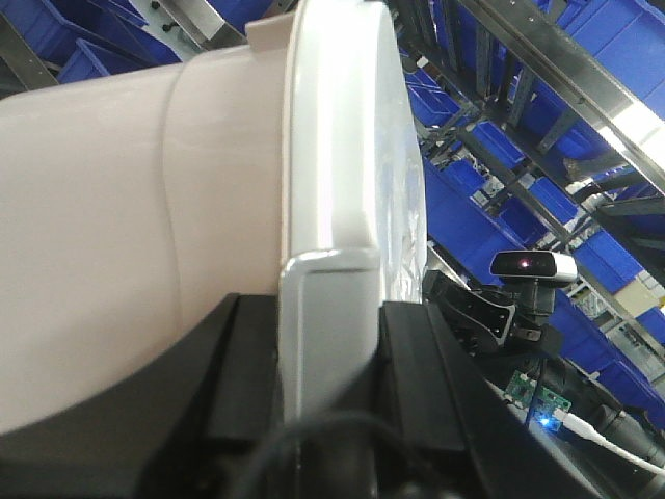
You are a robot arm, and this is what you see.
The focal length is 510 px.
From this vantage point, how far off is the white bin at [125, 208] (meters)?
0.13 meters

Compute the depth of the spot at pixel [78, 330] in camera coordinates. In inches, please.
5 inches

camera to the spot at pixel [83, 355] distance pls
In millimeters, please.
133 millimeters

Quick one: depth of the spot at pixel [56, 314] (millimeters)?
135 millimeters

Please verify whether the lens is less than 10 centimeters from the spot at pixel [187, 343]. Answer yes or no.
yes

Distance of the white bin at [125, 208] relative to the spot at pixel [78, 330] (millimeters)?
34 millimeters

